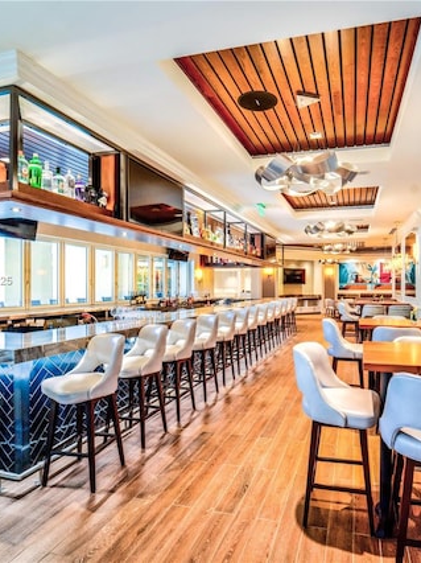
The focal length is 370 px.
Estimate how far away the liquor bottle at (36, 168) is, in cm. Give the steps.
Endpoints: (35, 152), (35, 187)
Real span: about 27.1 cm
Apparent span = 187 - 152 = 35 px
Distance = focal length * real span / apparent span = 370 * 27.1 / 35 = 286.5 cm
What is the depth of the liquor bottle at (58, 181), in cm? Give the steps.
Endpoints: (59, 166), (58, 193)
Real span: about 23.4 cm
Apparent span = sqrt((59 - 58)^2 + (193 - 166)^2) = 27 px
Distance = focal length * real span / apparent span = 370 * 23.4 / 27 = 320.7 cm
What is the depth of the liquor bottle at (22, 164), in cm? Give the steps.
Endpoints: (22, 150), (22, 183)
Real span: about 24.5 cm
Apparent span = 183 - 150 = 33 px
Distance = focal length * real span / apparent span = 370 * 24.5 / 33 = 274.7 cm
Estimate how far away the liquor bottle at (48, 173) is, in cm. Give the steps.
Endpoints: (47, 160), (47, 190)
Real span: about 24.8 cm
Apparent span = 190 - 160 = 30 px
Distance = focal length * real span / apparent span = 370 * 24.8 / 30 = 305.9 cm
